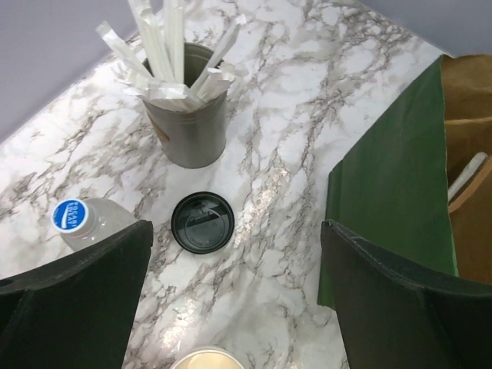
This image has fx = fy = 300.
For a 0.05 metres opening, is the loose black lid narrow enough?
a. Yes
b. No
b
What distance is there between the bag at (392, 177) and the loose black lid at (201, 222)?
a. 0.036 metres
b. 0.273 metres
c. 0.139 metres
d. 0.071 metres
b
